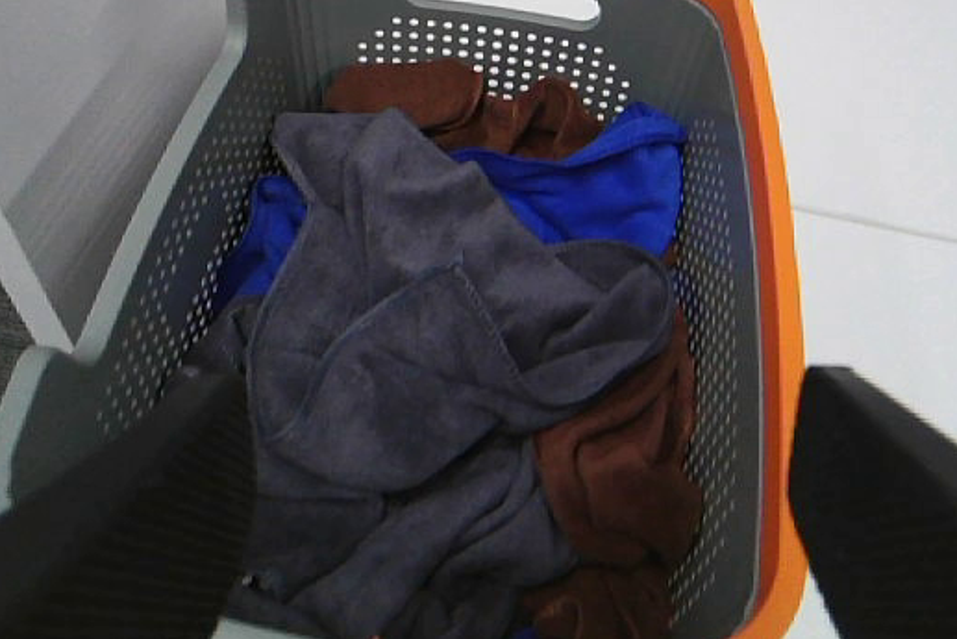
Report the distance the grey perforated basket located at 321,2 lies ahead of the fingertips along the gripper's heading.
43.3 cm.
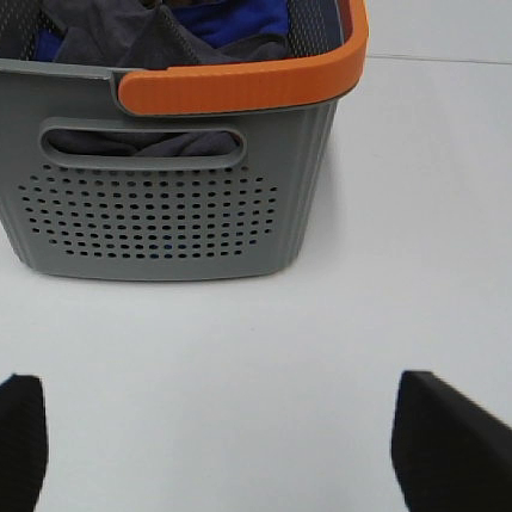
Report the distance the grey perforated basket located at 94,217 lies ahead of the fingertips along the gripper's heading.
28.3 cm.
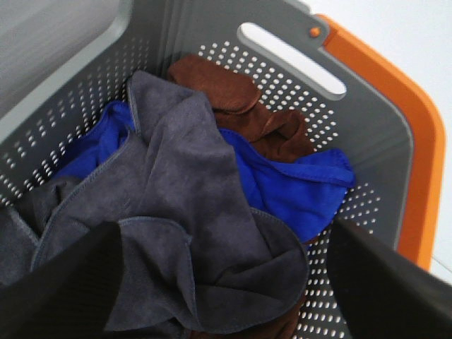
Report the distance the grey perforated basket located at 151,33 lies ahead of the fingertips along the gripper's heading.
22.8 cm.
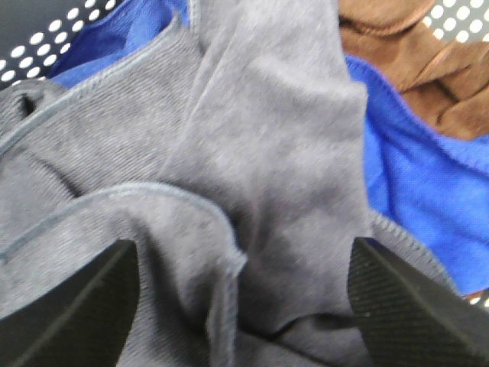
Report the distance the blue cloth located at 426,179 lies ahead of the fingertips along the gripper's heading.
8.7 cm.
